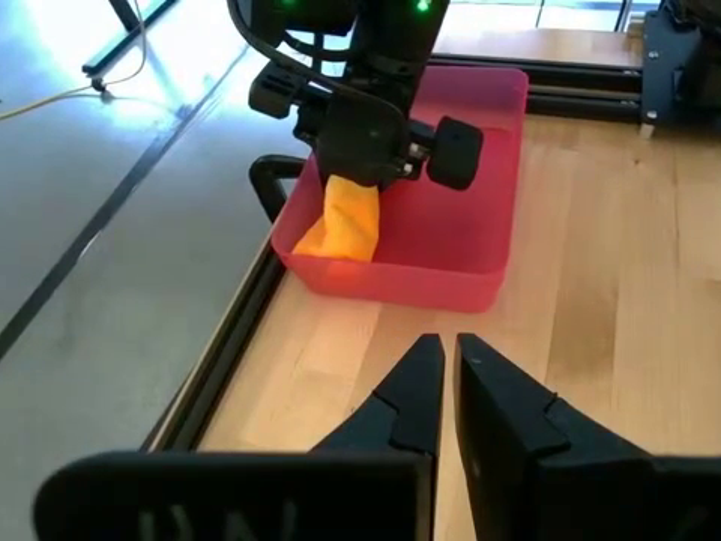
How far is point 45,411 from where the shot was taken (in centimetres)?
143.2

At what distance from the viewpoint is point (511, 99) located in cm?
48.7

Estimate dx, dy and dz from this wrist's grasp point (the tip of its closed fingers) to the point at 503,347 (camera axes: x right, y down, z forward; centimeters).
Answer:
(9.2, 4.0, 26.5)

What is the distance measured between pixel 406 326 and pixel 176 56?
8.395 feet

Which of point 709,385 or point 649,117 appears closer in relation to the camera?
point 709,385

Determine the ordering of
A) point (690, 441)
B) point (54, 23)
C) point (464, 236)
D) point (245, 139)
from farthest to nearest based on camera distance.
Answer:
point (54, 23) → point (245, 139) → point (464, 236) → point (690, 441)

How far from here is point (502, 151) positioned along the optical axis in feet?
1.614

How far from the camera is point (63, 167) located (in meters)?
2.104

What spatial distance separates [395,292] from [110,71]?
266.2 cm

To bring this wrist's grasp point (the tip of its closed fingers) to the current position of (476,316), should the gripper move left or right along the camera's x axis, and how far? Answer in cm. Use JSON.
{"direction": "right", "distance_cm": 7.6}

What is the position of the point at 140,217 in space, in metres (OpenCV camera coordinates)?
(-0.794, -0.193, 1.849)

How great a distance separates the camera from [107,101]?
93.13 inches

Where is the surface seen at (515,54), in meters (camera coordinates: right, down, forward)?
(0.189, -0.261, 0.574)

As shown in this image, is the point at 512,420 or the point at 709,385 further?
the point at 709,385

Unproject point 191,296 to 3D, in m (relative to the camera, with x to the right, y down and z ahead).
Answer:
(-0.525, 0.083, 1.580)

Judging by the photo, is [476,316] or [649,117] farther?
[649,117]

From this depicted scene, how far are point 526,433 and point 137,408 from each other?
4.928 feet

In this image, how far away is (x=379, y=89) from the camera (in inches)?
13.64

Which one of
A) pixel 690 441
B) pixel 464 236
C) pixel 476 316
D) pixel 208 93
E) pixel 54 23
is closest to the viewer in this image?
pixel 690 441

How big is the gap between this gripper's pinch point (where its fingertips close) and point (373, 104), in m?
0.274

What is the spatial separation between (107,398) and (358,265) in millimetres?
1319

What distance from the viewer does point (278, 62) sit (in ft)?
1.059

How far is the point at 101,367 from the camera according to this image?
1.485m

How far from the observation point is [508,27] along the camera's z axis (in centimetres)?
61.0

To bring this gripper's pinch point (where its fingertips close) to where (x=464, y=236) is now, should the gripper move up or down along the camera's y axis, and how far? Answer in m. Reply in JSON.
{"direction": "up", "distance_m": 0.051}

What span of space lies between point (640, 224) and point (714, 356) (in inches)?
5.21

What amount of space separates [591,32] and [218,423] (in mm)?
600
